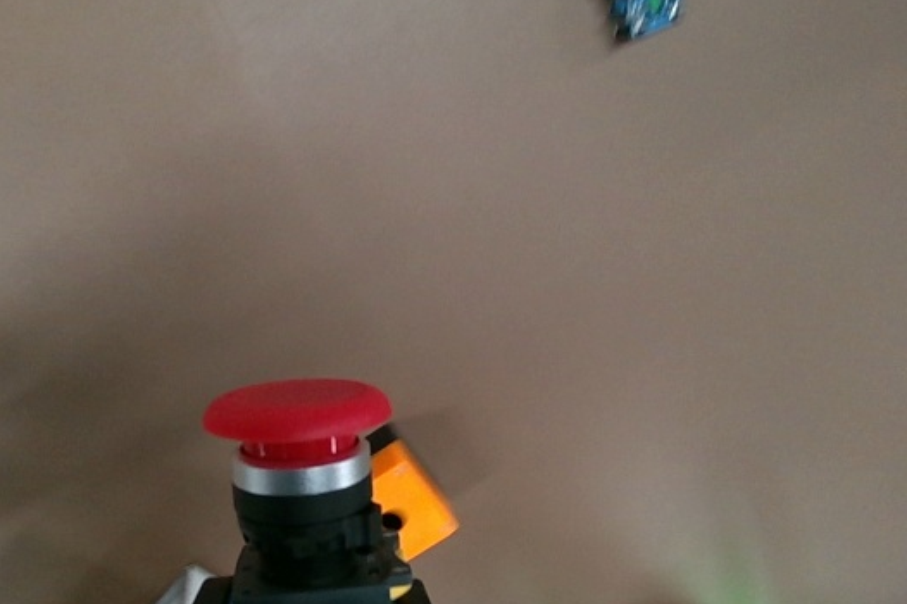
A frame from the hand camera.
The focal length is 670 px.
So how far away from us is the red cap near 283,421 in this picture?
12.8 centimeters.
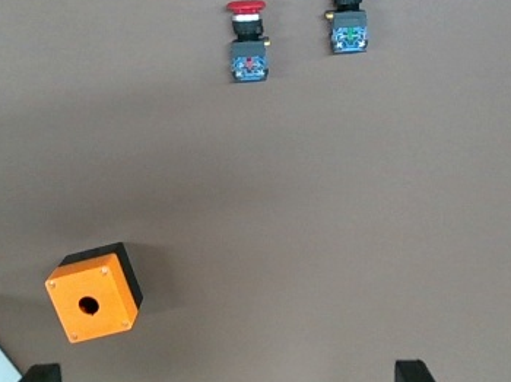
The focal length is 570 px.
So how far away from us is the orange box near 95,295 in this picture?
58.8 centimeters.
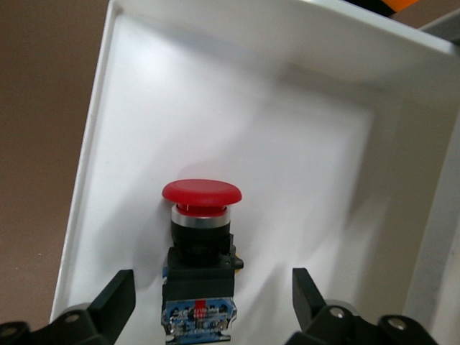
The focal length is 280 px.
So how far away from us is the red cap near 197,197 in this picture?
12.8 centimeters.
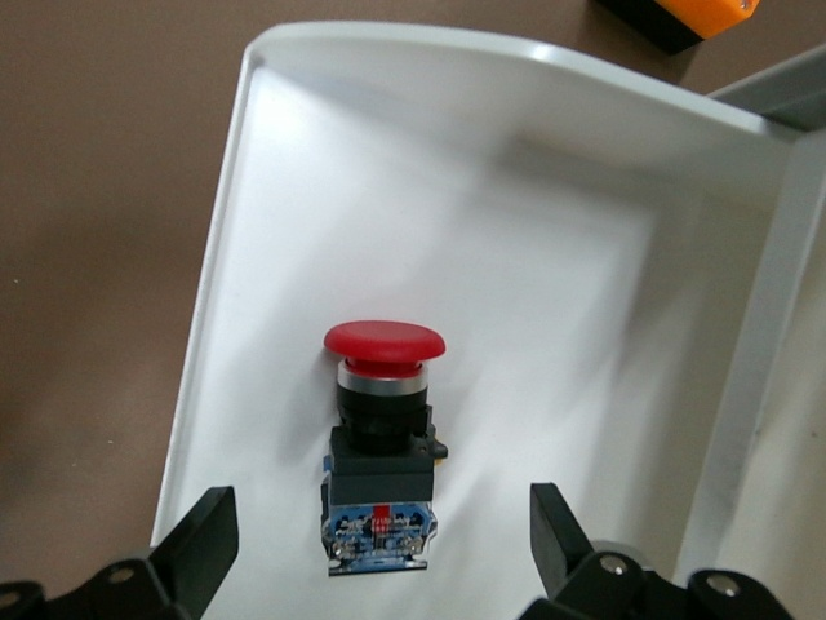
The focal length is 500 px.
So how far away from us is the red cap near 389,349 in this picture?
14.8 centimeters.
